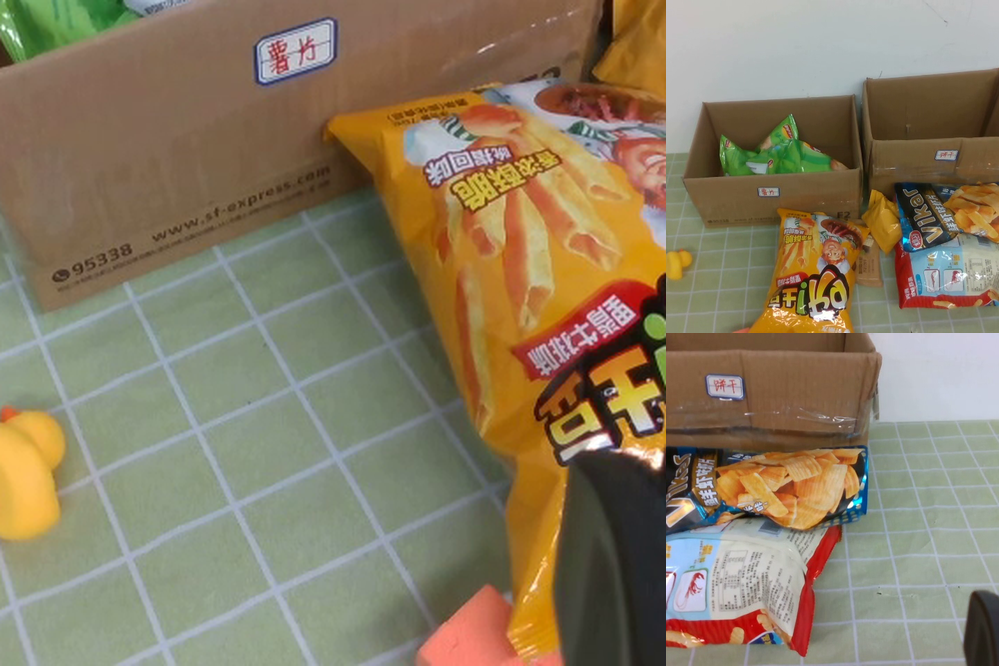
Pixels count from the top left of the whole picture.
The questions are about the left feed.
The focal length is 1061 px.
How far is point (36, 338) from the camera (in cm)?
51.0
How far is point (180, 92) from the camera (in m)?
0.439
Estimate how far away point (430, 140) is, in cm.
44.8
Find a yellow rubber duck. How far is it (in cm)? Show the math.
Location: (9, 473)
Edge pixels: (3, 537), (14, 409)
Apparent size = sqrt((14 - 3)^2 + (537 - 409)^2) = 128 px
Physical size ≈ 5.3 cm
Distance = focal length * physical size / apparent size = 1061 * 5.3 / 128 = 43.9 cm
